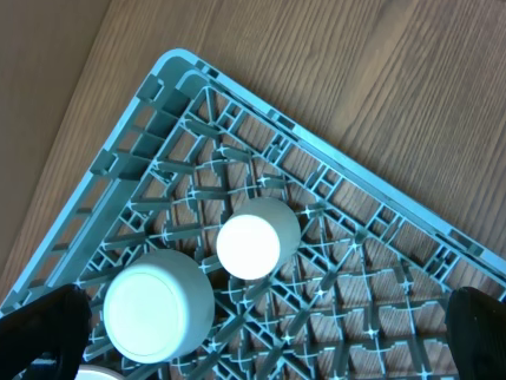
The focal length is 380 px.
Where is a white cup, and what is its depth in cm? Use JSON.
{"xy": [261, 233], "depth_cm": 33.0}
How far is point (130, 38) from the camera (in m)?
0.540
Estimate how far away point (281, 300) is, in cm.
43.7
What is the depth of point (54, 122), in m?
0.543
